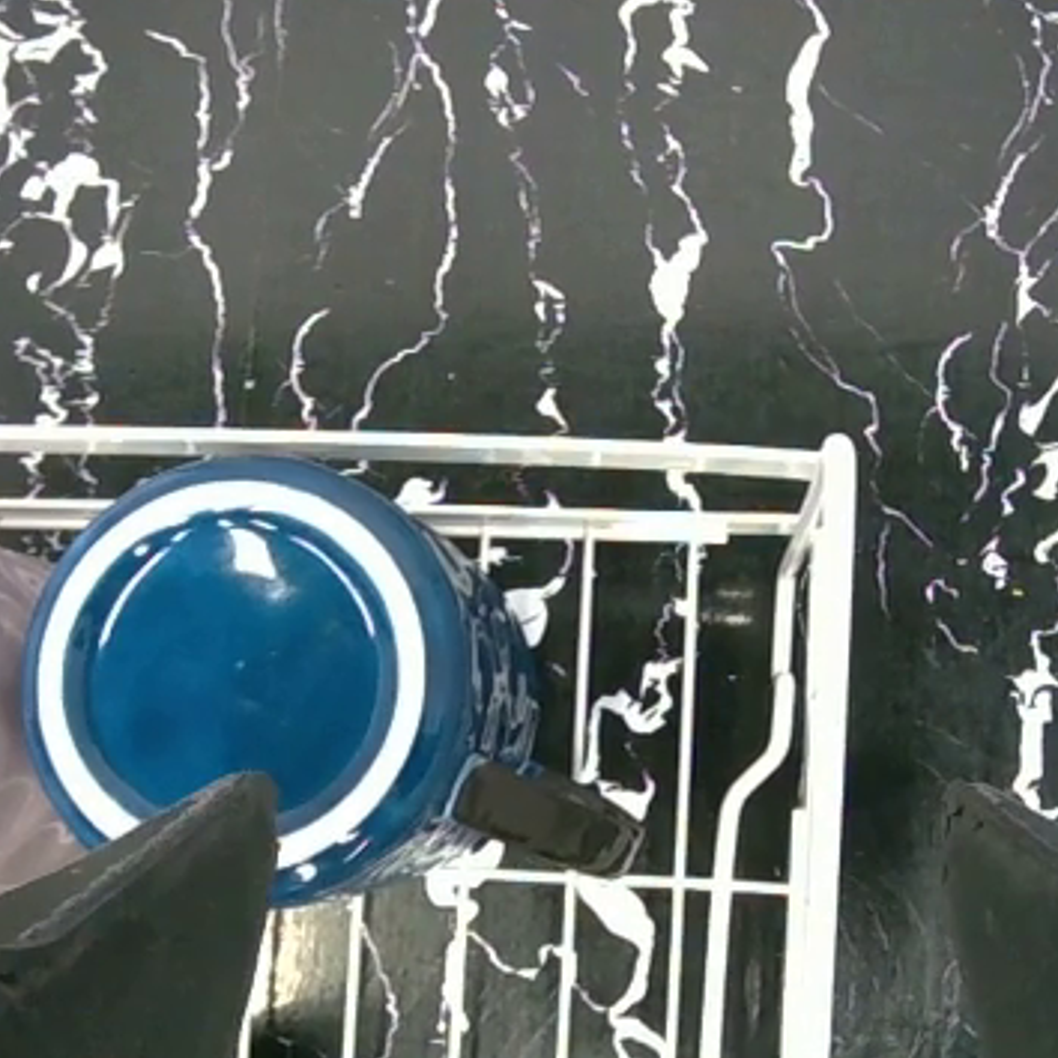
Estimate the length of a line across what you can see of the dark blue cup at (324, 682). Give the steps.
Real size ≈ 7.6 cm
Opposite edges: (305, 464), (343, 890)
Size in the image = √((343 − 305)² + (890 − 464)²) = 428 px
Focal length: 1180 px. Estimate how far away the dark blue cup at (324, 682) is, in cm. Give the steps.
Distance = focal length × real size / size in the image = 1180 × 7.6 / 428 = 21.0 cm
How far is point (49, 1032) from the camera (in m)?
0.091
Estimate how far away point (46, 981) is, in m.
0.091
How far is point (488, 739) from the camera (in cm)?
22.9
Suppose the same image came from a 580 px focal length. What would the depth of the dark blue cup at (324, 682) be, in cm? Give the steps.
Distance = focal length × real size / size in the image = 580 × 7.6 / 428 = 10.3 cm
